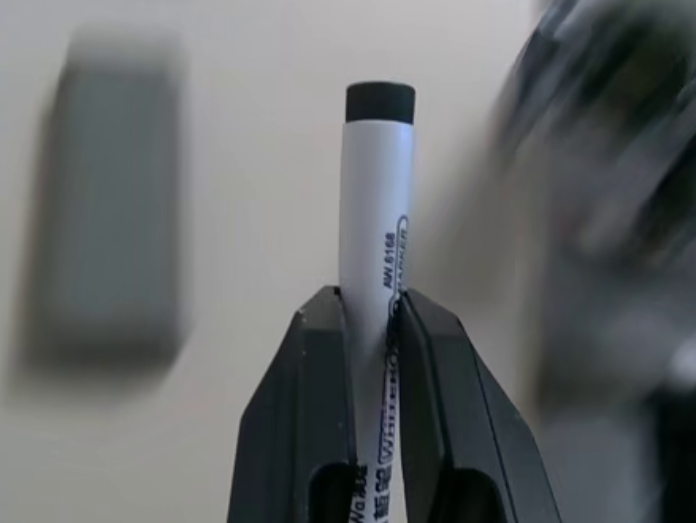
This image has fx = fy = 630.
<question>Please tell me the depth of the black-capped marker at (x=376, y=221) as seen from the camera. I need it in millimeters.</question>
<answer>116 millimeters</answer>
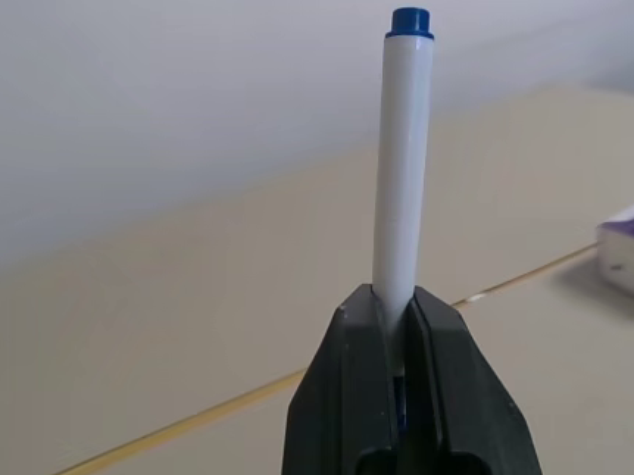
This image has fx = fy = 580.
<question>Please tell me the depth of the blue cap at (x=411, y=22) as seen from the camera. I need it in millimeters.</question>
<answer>111 millimeters</answer>
